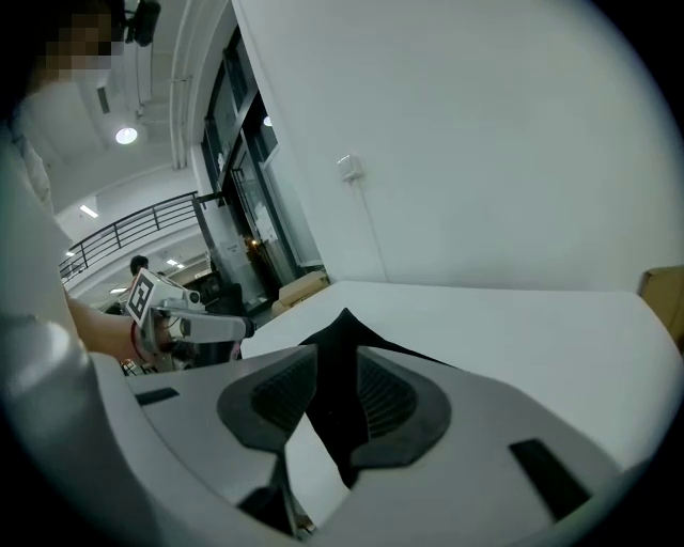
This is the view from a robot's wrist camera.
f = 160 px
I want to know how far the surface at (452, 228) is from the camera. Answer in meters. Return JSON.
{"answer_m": 0.447}

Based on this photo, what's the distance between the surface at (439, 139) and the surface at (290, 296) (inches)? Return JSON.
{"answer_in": 36.3}

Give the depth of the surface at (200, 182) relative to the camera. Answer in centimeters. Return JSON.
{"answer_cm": 288.0}

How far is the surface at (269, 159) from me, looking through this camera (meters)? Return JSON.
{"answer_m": 1.463}

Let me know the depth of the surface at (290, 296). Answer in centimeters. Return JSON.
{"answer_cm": 85.4}

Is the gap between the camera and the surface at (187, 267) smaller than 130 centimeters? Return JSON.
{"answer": false}

